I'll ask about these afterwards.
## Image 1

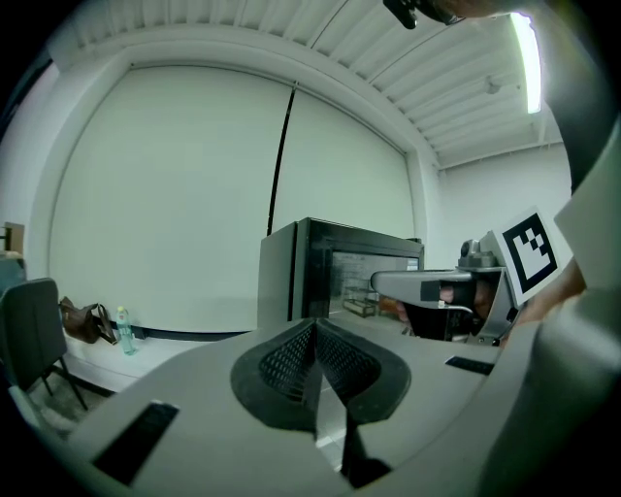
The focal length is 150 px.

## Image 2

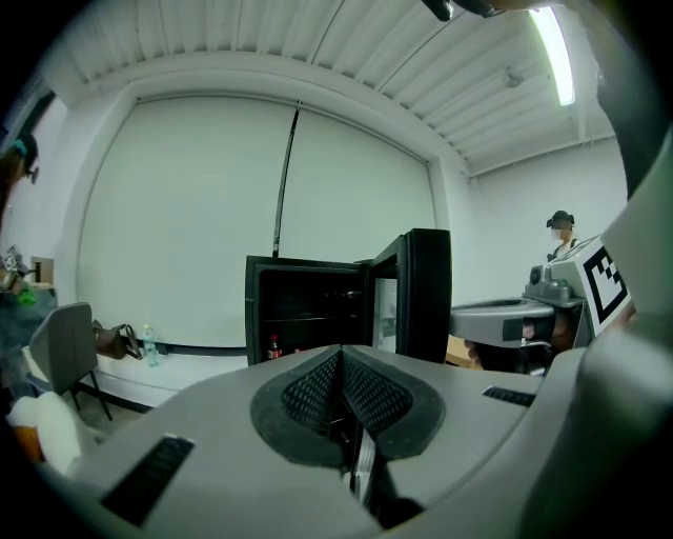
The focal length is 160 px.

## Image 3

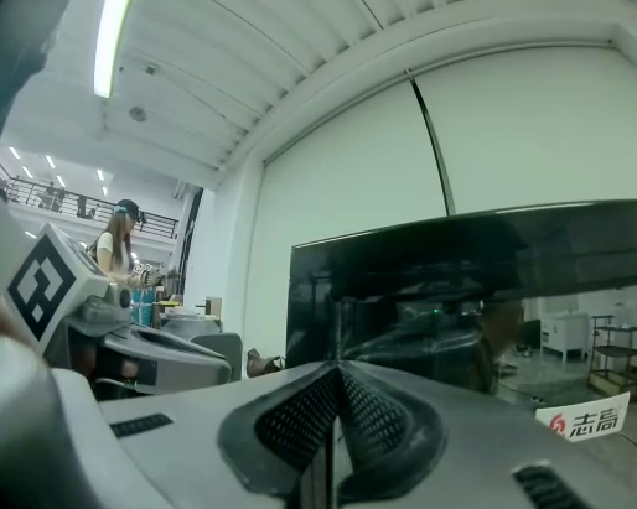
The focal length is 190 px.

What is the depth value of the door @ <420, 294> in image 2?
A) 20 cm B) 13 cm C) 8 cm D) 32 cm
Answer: B)
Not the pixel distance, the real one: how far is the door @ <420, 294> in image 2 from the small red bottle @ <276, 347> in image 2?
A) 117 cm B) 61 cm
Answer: B)
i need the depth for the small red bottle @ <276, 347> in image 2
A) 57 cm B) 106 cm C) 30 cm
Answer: A)
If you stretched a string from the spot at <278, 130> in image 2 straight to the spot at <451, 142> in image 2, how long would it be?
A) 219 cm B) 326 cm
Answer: A)
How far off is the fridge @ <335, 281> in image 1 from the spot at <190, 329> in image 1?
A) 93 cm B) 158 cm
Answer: A)
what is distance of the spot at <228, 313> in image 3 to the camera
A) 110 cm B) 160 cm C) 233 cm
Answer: B)
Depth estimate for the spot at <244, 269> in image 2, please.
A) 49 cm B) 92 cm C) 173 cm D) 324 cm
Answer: B)
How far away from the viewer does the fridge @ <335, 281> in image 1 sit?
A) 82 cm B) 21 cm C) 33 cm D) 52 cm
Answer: B)
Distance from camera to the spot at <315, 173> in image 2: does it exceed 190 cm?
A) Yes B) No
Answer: B)
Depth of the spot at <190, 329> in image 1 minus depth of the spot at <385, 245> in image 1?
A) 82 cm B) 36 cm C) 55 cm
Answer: B)
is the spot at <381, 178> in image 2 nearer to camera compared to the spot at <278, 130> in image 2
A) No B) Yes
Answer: A)
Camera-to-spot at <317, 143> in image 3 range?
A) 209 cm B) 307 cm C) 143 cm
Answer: C)
